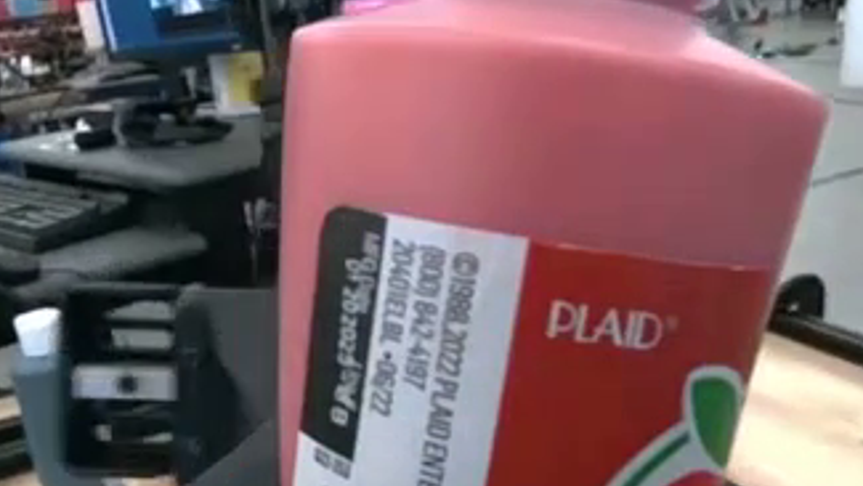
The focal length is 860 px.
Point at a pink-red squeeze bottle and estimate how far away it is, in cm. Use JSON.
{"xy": [553, 155], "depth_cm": 6.5}
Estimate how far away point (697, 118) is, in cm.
6.5
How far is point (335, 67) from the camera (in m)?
0.072
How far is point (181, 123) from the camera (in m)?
1.235
